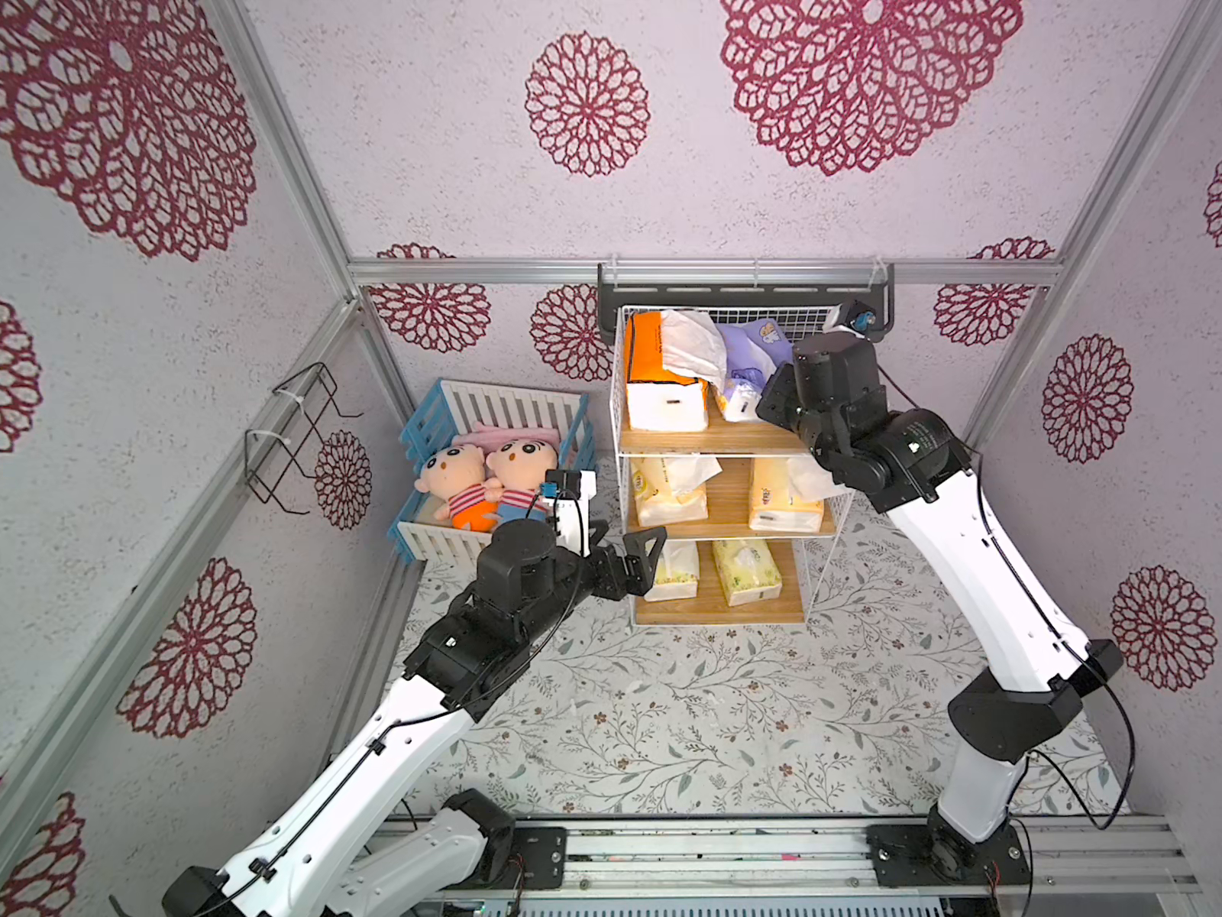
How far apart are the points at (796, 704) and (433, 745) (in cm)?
59.1
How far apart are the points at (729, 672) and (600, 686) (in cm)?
21.0
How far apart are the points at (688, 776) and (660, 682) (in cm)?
14.7
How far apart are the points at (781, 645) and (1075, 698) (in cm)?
54.7
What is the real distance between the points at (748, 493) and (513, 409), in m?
0.529
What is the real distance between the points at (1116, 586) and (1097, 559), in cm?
5.4
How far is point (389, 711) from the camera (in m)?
0.460
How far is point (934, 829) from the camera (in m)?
0.687
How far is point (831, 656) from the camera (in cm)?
94.6
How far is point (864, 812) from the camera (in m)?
0.798
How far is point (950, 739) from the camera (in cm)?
86.2
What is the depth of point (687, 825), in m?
0.786
